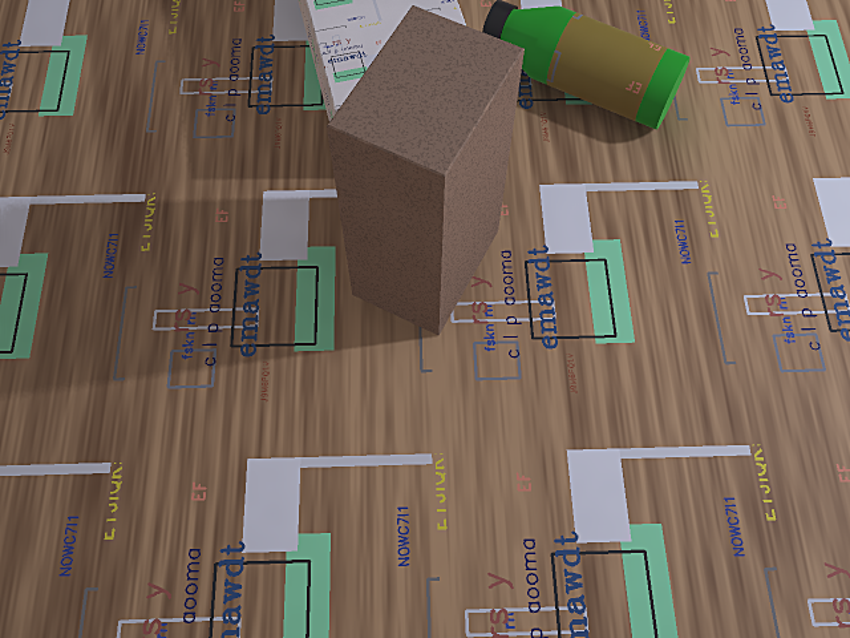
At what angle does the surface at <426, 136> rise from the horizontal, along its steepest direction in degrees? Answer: 0 deg
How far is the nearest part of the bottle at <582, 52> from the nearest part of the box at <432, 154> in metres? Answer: 0.110 m
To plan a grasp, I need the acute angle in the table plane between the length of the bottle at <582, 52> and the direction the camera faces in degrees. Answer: 62 deg
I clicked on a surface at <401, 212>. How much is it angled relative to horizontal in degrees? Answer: 90 deg
